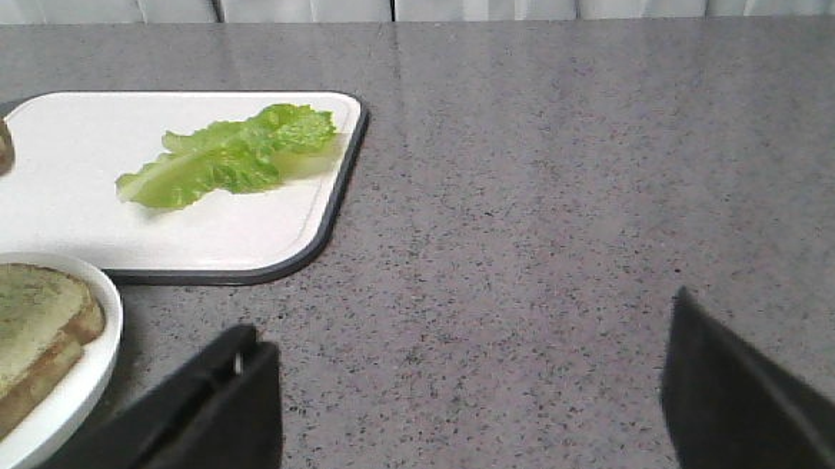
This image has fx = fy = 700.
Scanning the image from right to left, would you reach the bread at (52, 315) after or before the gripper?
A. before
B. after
B

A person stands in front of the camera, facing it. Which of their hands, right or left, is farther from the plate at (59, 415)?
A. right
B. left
B

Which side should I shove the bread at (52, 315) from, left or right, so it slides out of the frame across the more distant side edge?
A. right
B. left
B

